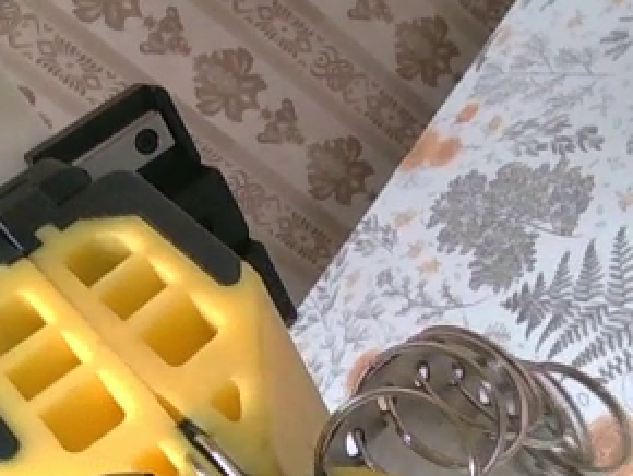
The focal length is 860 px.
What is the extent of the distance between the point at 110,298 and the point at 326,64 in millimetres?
672

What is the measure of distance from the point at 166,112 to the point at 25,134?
33 mm

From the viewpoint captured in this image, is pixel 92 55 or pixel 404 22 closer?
pixel 92 55

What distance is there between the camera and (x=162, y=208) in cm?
14.9

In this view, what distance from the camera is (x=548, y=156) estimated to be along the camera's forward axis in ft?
2.010

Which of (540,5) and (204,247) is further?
(540,5)

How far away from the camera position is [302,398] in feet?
0.439

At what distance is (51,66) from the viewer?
69.4 centimetres

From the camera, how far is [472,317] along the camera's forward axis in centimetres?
57.7

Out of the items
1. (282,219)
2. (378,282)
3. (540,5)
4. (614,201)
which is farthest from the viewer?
(282,219)

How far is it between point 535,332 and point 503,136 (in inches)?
7.74

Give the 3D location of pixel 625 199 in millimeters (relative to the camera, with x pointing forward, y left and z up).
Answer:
(532, -184, 24)

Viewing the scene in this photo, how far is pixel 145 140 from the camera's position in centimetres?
18.8

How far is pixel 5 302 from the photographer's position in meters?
0.138

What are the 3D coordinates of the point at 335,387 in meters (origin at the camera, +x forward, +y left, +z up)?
(0.651, -0.012, -0.111)

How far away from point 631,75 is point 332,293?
28.8 cm

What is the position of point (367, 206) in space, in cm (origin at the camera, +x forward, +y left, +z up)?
(83.7, -4.8, 3.1)

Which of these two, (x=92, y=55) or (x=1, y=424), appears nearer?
(x=1, y=424)

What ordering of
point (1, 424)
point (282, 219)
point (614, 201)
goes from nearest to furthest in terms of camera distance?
point (1, 424) < point (614, 201) < point (282, 219)

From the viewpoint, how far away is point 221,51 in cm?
74.7

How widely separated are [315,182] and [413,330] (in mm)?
237

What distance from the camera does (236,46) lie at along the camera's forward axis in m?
0.751

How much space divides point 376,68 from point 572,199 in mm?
295
